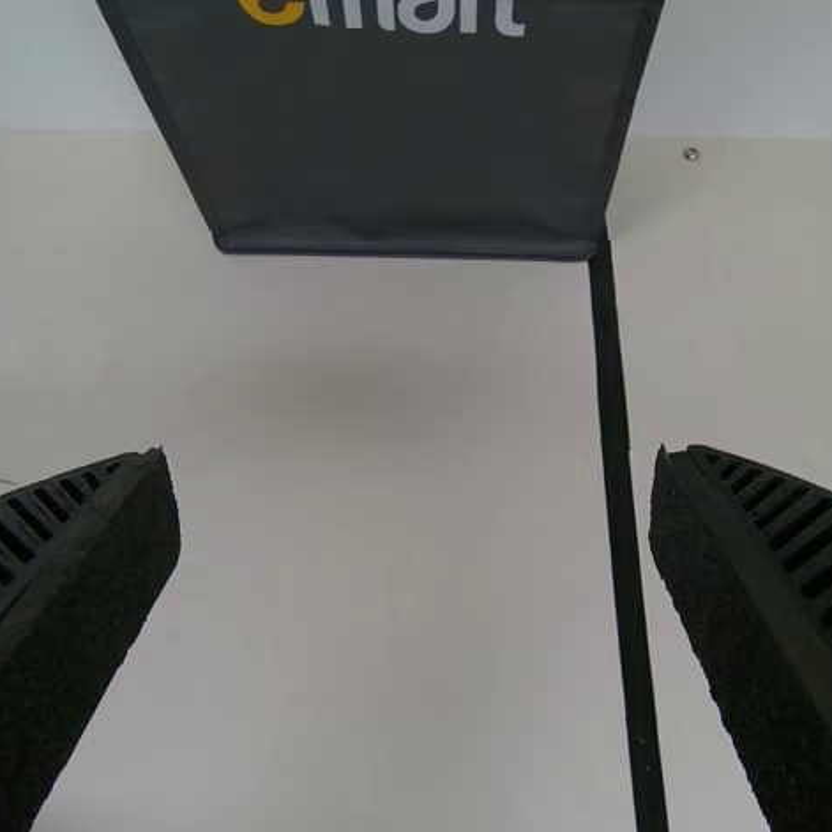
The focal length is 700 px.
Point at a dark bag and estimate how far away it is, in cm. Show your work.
Pixel: (405, 128)
Edges: (161, 129), (626, 129)
Apparent size = 626 - 161 = 465 px
True size: about 29.4 cm
Depth = focal length * true size / apparent size = 700 * 29.4 / 465 = 44.3 cm
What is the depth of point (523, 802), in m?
0.385
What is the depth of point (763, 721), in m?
0.076
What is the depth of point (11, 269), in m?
0.525
